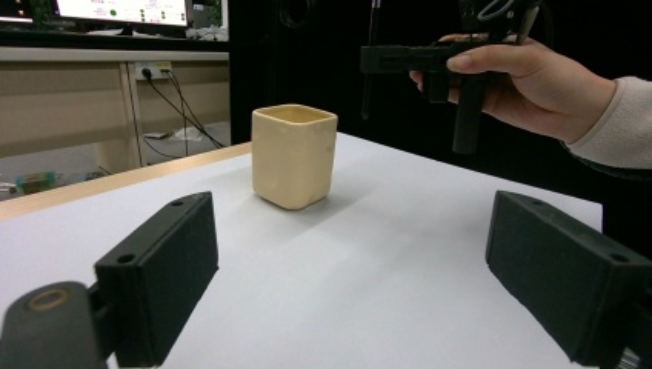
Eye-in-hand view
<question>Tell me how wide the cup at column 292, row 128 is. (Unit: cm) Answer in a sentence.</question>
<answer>To fit around the cup at column 292, row 128, the fingers should spread 9.8 cm.</answer>
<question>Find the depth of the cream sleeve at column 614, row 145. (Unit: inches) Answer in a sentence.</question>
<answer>From the viewpoint of this photo, the cream sleeve at column 614, row 145 is 11.4 in away.</answer>
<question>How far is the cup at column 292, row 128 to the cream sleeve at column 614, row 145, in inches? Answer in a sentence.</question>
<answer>The segment joining the cup at column 292, row 128 and the cream sleeve at column 614, row 145 has a length of 11.7 in.</answer>
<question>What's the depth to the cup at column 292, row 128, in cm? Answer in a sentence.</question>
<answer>The estimated depth of the cup at column 292, row 128 from the camera is 35.7 cm.</answer>
